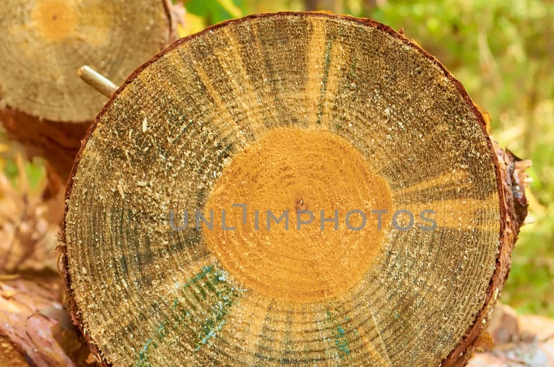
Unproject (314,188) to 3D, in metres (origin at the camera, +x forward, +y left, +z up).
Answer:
(1.24, -0.06, -0.01)

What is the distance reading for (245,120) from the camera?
1245 millimetres

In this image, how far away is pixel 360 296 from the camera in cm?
121

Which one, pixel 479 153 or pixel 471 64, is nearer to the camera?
pixel 479 153

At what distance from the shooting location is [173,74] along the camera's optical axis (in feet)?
4.09

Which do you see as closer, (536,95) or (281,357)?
(281,357)

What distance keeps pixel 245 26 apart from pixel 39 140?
44.8 inches

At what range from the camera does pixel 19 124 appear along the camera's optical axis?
2.11 m

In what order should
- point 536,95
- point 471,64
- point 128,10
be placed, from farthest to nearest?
1. point 471,64
2. point 536,95
3. point 128,10

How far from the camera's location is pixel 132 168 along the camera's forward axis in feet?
4.05

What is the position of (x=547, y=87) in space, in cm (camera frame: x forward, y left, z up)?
(641, -232, 82)

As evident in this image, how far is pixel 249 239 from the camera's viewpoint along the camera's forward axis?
1.24 m

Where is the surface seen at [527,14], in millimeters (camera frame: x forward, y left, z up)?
(7569, -2516, 1695)

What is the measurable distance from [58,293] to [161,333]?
3.01ft

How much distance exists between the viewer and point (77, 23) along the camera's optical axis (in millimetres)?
2069

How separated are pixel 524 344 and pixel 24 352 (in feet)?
4.82

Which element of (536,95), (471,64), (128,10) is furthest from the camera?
(471,64)

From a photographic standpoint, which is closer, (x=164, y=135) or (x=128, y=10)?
(x=164, y=135)

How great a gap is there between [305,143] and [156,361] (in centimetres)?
43

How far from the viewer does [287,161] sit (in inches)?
48.9

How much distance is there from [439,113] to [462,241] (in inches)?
8.3

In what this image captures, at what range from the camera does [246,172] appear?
1.24 meters

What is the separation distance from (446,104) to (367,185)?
18cm
